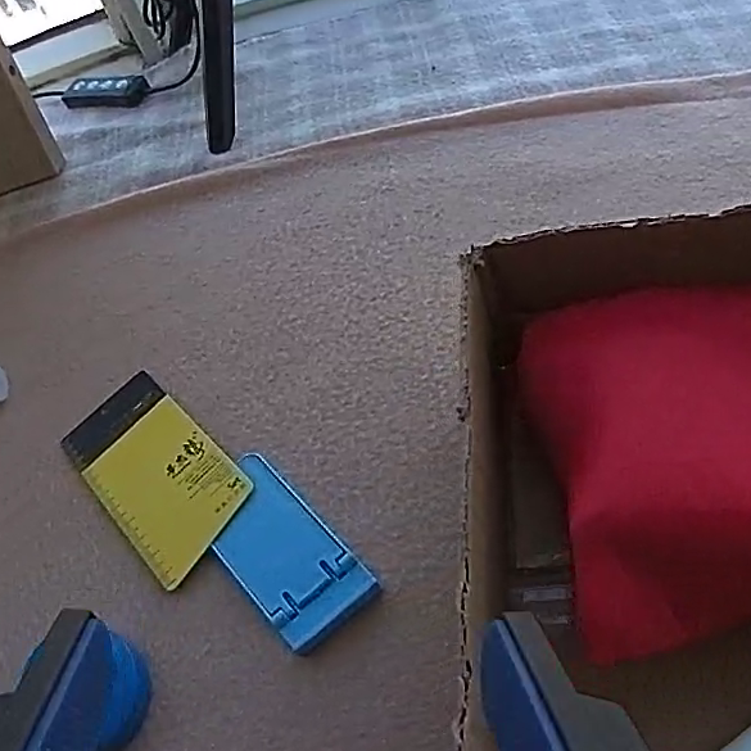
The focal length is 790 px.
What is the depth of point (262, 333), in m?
0.338
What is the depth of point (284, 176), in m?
0.389
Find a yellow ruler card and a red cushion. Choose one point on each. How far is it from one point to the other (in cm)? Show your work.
Yellow ruler card: pixel (143, 455), depth ≈ 32.0 cm
Red cushion: pixel (691, 420), depth ≈ 19.8 cm
Difference across the image ≈ 17.1 cm
Depth difference = 32.0 − 19.8 = 12.2 cm
Straight-line distance = √(difference across the image² + depth difference²) = √(17.1² + 12.2²) = 21.0 cm
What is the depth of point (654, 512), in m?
0.185
